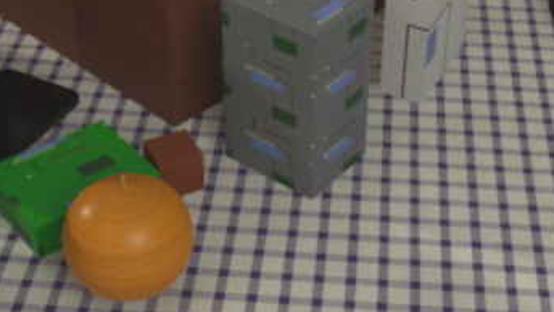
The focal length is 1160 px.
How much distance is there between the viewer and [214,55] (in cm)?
84.4

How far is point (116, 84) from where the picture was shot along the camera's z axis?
88.1 centimetres

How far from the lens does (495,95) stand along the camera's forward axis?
34.71 inches

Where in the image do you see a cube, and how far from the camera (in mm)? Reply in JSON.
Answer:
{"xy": [176, 161], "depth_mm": 769}

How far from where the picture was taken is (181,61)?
0.82m

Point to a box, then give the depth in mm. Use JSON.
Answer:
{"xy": [297, 76], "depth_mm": 732}

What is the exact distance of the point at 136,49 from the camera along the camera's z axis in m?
0.84

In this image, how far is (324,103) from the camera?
745mm

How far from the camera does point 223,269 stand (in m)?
0.73

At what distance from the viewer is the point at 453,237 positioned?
75.8 centimetres
